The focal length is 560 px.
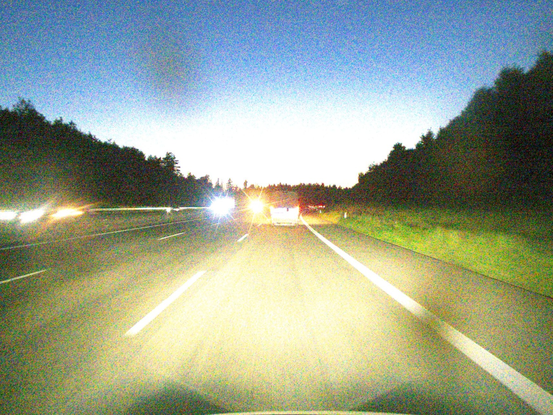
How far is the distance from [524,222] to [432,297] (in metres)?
11.8

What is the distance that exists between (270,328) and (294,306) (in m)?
1.61

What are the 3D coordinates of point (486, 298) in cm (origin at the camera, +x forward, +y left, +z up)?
(967, -366, -152)

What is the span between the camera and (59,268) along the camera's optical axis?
13280mm

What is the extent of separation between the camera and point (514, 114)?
42.3 metres

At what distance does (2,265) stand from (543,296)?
12.1m

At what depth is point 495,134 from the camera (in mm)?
43545

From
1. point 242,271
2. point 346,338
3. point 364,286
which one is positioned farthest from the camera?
point 242,271

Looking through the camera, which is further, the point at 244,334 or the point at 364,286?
the point at 364,286

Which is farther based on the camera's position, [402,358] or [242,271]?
[242,271]

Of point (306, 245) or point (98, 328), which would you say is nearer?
point (98, 328)

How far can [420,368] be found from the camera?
5.49 metres

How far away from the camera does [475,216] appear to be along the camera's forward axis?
24477mm

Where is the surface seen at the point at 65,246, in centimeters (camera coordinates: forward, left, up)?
(2012, 753, -133)

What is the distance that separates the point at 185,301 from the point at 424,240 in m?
13.3

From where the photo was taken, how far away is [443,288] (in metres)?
10.7

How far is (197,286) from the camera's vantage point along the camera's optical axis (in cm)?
1070

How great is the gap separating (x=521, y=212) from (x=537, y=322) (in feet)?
49.3

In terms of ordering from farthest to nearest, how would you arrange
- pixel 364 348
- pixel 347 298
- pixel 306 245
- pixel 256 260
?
1. pixel 306 245
2. pixel 256 260
3. pixel 347 298
4. pixel 364 348

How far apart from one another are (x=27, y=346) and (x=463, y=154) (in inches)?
1864

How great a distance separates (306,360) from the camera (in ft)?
18.3

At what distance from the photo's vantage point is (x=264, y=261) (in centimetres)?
1556

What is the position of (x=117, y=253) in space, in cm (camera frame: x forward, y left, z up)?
(1739, 491, -136)
